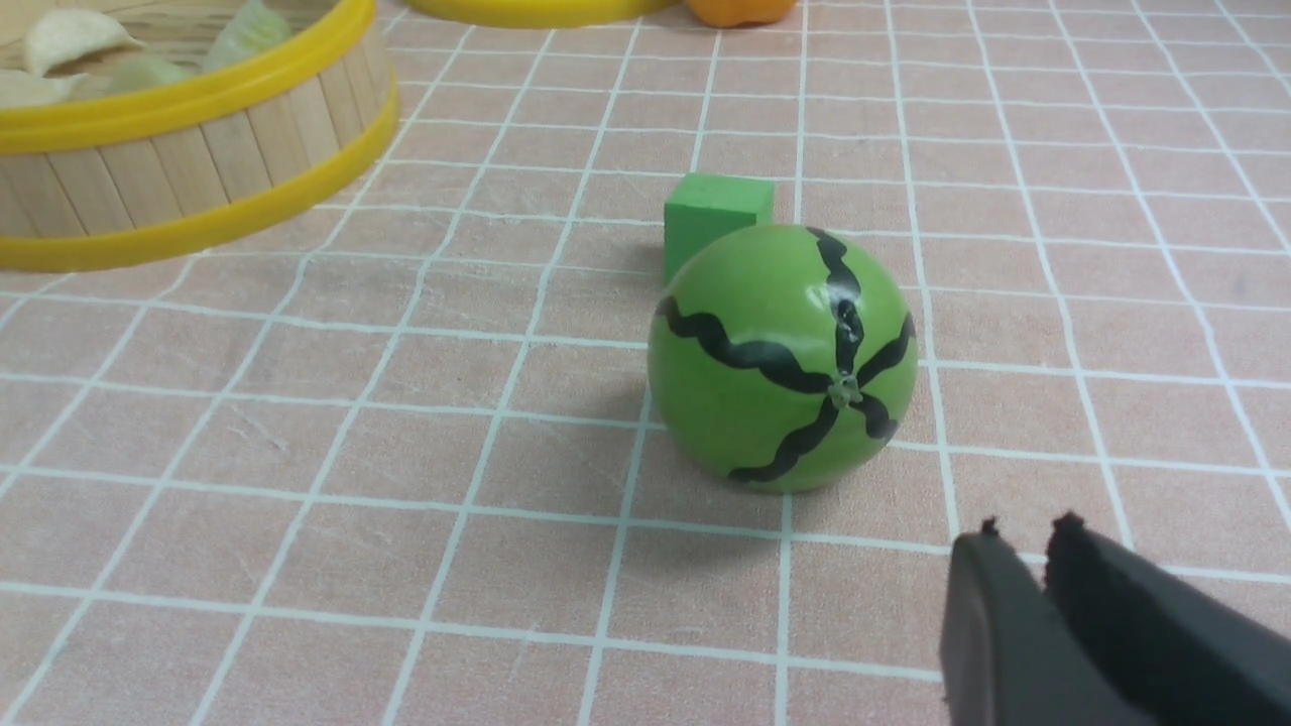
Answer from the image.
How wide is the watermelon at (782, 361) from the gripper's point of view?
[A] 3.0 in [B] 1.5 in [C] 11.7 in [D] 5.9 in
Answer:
[A]
